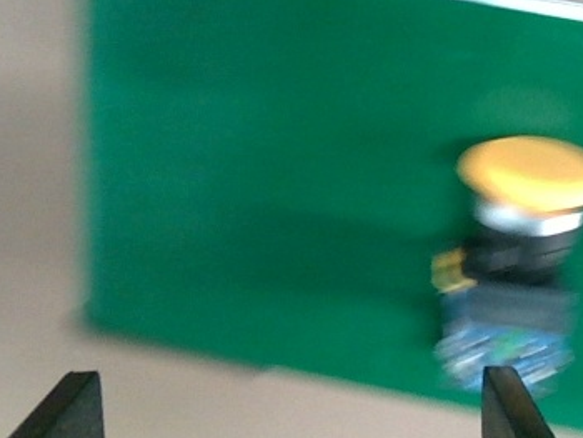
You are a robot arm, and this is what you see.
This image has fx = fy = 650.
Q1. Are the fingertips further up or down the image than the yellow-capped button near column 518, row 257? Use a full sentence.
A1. In the image, the fingertips appear further down.

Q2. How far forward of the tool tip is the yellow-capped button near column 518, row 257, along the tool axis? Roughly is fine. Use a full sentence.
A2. The axial distance from the jaws to the yellow-capped button near column 518, row 257 is 2 inches.

